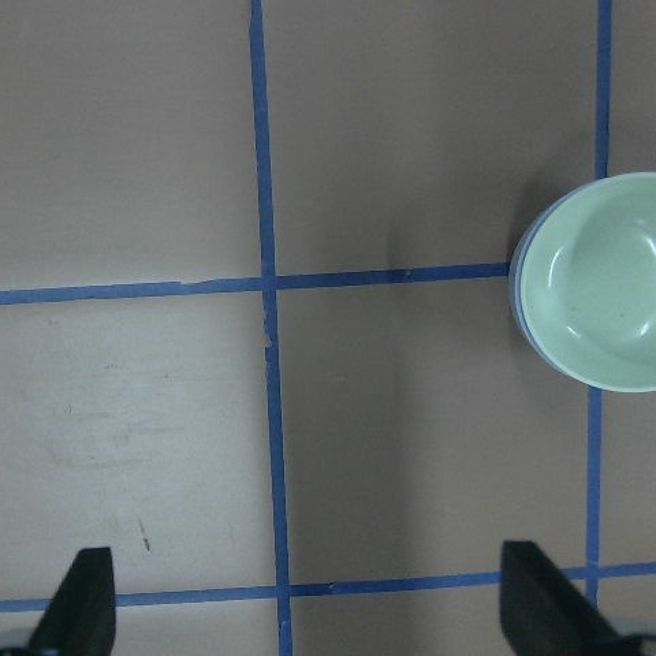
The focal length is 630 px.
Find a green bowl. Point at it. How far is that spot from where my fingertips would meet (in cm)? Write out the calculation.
Where the fingertips would meet: at (302, 557), depth ~ 16.0 cm
Green bowl: at (597, 279), depth ~ 45.0 cm
Forward = object depth - fingertip depth = 45.0 - 16.0 = 29.0 cm
Right of the fingertips ~ 23.2 cm
Down from the fingertips ~ -9.4 cm
Distance = sqrt(forward**2 + right**2 + down**2) = sqrt(29.0**2 + 23.2**2 + (-9.4)**2) = 38.3 cm
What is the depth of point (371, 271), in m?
0.462
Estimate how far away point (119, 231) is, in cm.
45.6
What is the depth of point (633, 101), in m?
0.448
